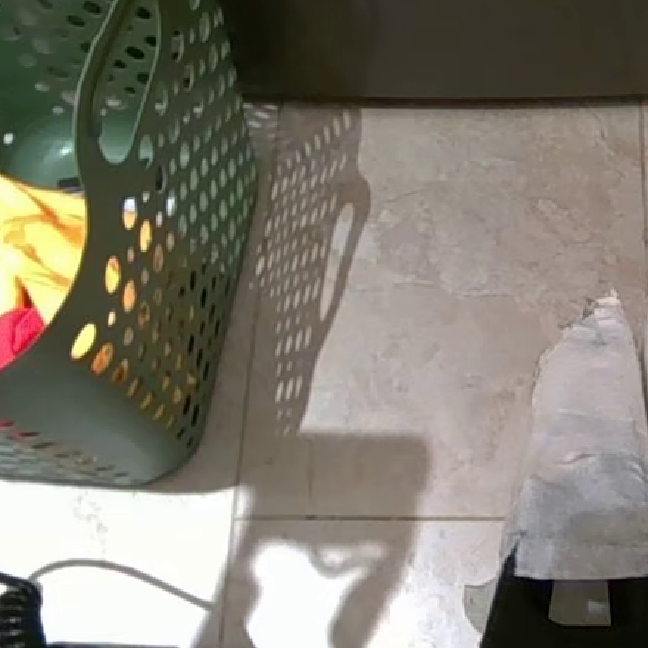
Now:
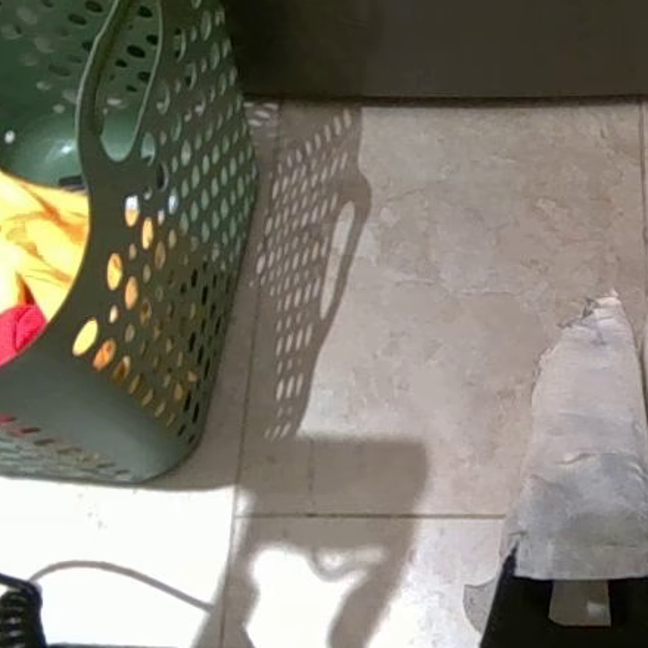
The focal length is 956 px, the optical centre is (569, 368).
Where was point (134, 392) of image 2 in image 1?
[133, 395]
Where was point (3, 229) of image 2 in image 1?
[1, 231]
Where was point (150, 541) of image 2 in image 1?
[151, 542]
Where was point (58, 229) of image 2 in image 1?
[56, 231]
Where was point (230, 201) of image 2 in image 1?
[229, 202]
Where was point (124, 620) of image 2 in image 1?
[124, 620]
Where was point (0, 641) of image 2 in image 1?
[0, 640]
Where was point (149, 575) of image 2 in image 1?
[150, 573]
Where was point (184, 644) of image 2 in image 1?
[185, 643]
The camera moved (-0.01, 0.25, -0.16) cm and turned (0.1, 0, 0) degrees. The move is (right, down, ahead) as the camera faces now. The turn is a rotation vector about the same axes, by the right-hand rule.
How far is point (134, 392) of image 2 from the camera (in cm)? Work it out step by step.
In image 1: (133, 395)
Lens distortion: small
Without the rotation = (133, 395) rotated by (-0.1, 0, 0) degrees = (133, 397)
Shift in y = 397 - 392 = 5 px, too small to triangulate
Estimated depth ≈ 57.7 cm
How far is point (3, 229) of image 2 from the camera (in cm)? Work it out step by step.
In image 1: (1, 231)
Lens distortion: too large to triangulate
Estimated depth ≈ 57.4 cm
